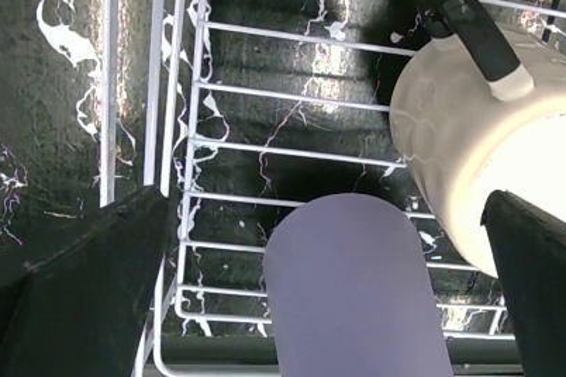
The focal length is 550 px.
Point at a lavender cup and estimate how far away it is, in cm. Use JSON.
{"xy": [363, 331], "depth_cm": 20.8}
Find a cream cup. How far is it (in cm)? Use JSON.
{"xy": [527, 156], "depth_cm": 18.8}
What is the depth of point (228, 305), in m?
0.326
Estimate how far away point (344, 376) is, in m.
0.194
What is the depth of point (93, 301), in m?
0.102
